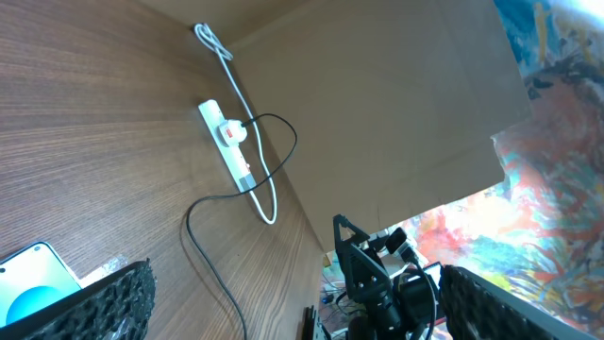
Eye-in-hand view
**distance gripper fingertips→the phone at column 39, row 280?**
23.7 cm.

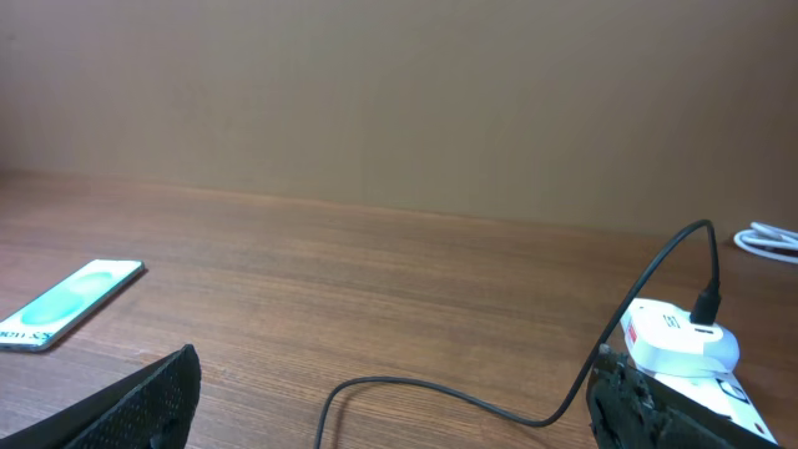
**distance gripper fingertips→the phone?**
44.2 cm.

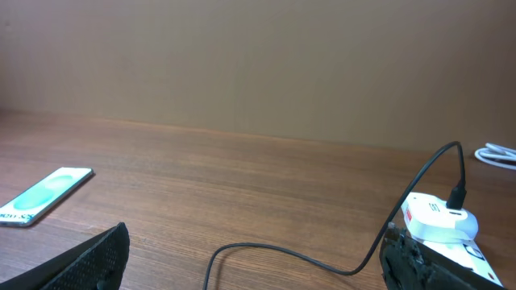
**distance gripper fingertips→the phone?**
44.3 cm.

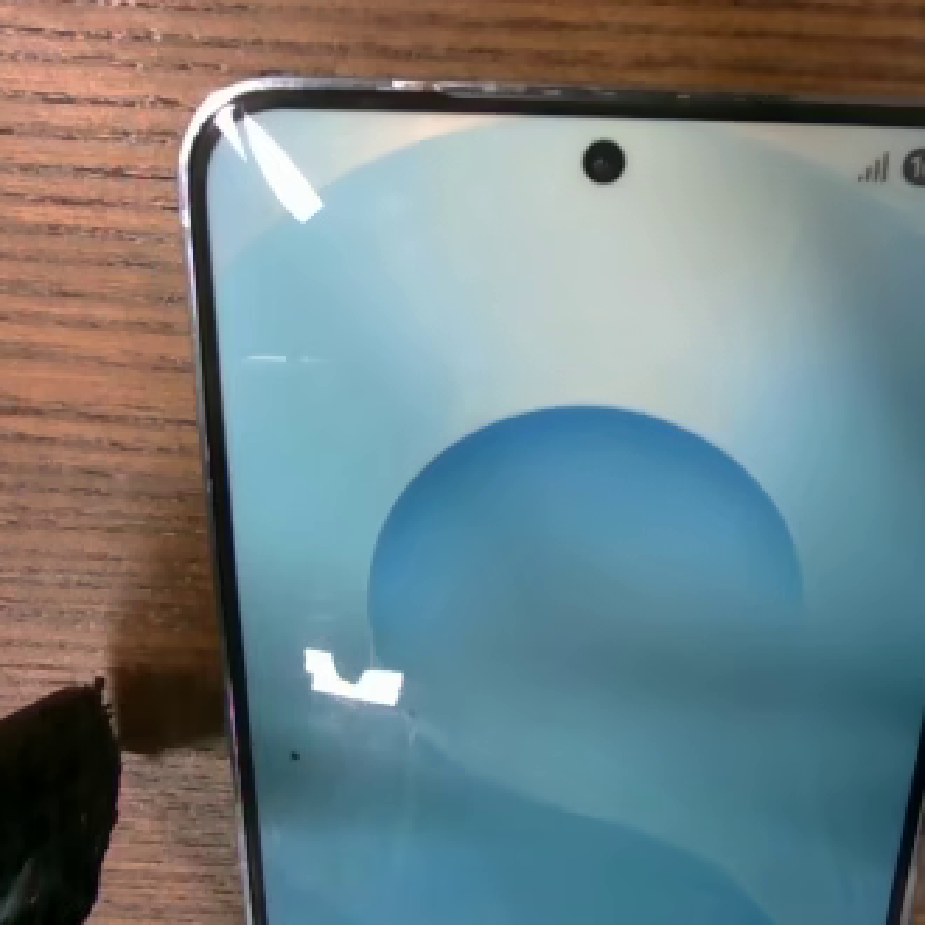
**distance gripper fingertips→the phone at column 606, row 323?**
4.5 cm.

